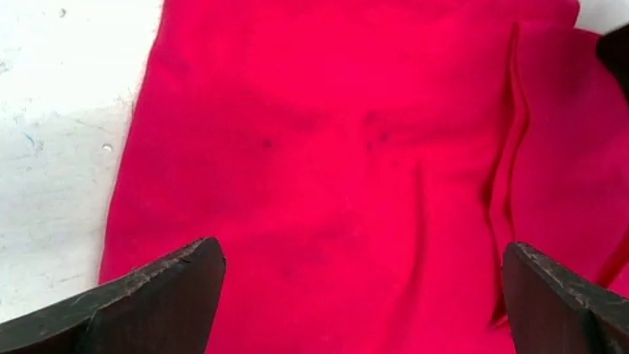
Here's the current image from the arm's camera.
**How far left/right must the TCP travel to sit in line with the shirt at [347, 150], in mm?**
10 left

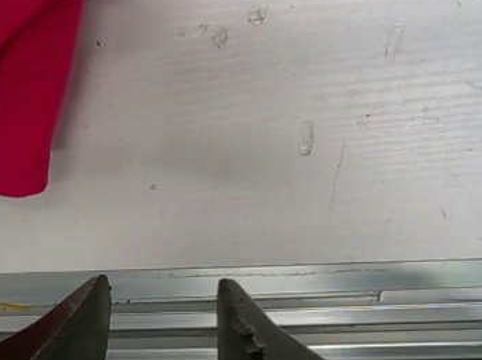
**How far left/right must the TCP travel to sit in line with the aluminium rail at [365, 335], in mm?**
93 right

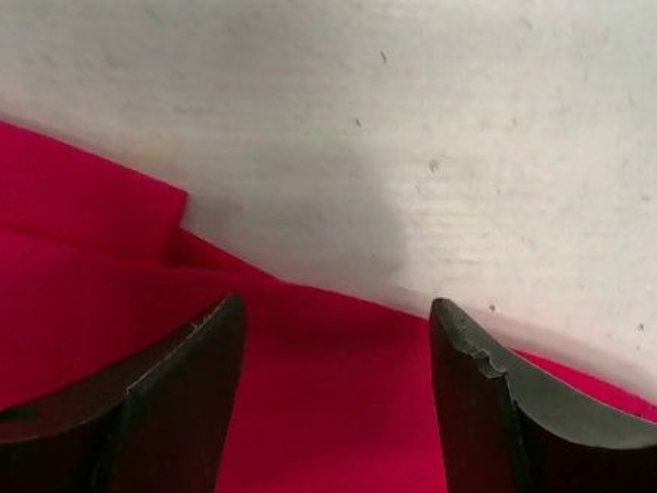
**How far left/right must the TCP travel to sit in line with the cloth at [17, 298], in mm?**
80 left

